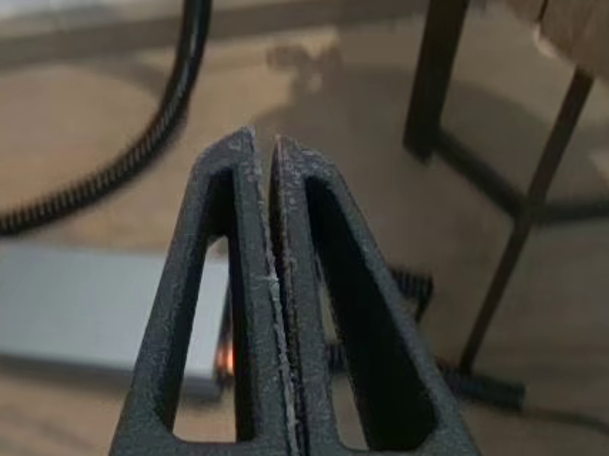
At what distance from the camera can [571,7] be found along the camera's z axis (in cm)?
39.3

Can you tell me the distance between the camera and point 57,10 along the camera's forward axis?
0.930 metres

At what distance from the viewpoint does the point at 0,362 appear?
30.68 inches

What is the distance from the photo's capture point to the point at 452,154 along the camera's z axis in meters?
0.825

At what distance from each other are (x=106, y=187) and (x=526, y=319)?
0.407 meters

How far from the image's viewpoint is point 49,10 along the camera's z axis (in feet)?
3.045

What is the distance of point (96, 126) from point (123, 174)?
7.9 centimetres

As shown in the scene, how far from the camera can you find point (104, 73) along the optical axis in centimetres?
98.1

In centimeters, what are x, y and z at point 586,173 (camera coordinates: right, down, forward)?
(27.0, -5.5, 94.1)

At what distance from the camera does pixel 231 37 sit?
100.3 centimetres

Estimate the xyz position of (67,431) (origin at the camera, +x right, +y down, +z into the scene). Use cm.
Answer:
(-19.9, 17.0, 77.3)

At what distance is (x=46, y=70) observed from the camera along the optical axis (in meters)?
0.985

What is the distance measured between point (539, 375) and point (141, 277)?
34.9 centimetres

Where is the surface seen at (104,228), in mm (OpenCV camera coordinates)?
(-192, -1, 881)

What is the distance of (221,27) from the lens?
0.986 meters

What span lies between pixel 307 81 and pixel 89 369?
1.289 ft
